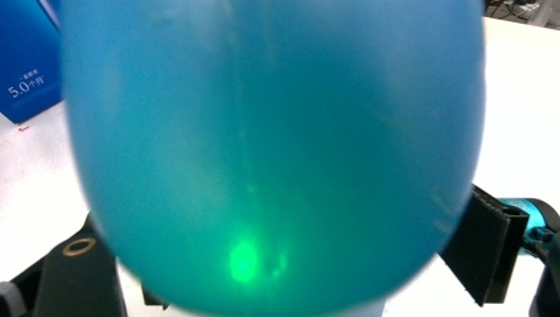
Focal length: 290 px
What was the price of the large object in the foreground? The photo cannot tell.
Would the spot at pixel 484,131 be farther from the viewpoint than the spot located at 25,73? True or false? false
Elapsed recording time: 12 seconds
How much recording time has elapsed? The elapsed recording time is 12 seconds.
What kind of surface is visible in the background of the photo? A plain white surface is visible in the background.
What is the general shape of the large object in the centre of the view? Rounded, with curved sides
